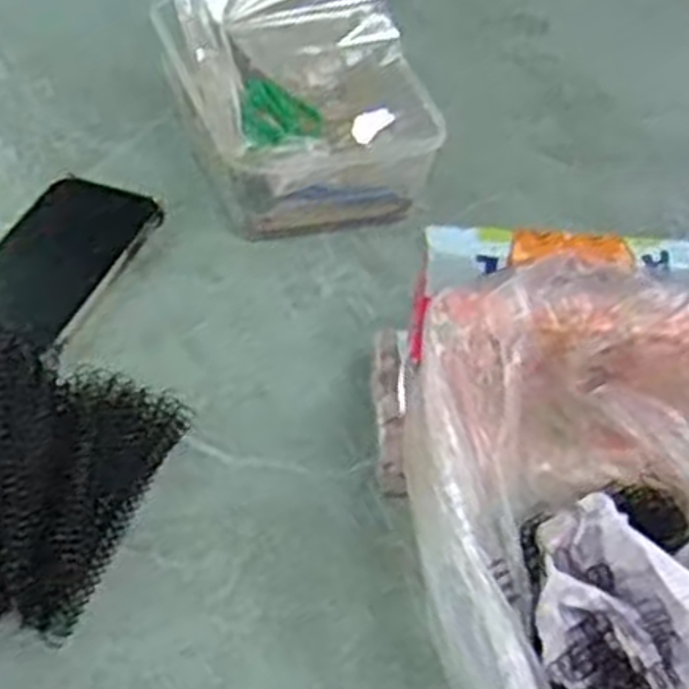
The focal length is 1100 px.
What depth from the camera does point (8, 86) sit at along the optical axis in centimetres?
89.4

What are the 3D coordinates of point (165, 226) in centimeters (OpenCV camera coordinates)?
(-12.2, -7.9, 76.9)

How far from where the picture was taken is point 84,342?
2.170ft

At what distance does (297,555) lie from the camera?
56.8cm

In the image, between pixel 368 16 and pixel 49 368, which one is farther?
pixel 368 16

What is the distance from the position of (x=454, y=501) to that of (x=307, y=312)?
0.815ft

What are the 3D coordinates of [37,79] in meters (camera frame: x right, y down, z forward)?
(-0.241, -0.206, 0.903)

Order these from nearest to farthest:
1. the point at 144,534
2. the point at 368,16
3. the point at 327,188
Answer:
the point at 144,534
the point at 327,188
the point at 368,16

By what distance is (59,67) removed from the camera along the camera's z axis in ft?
3.004

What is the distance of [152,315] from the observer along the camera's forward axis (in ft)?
2.293

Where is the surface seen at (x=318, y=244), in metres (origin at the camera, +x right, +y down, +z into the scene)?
(-0.018, -0.068, 0.779)

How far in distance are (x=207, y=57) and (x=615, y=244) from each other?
32.9cm

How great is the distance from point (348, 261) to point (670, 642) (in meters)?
0.364

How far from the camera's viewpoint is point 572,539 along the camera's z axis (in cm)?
52.4

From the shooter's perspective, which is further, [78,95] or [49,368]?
[78,95]

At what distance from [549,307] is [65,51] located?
552 mm

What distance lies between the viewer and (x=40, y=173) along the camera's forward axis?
2.676 feet

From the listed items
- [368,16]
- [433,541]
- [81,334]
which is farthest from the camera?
[368,16]

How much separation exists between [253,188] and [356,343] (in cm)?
13.5

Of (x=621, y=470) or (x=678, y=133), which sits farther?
(x=678, y=133)

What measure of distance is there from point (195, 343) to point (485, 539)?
250mm

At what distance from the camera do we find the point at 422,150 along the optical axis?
2.542 feet

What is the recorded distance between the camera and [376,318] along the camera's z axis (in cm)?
71.2
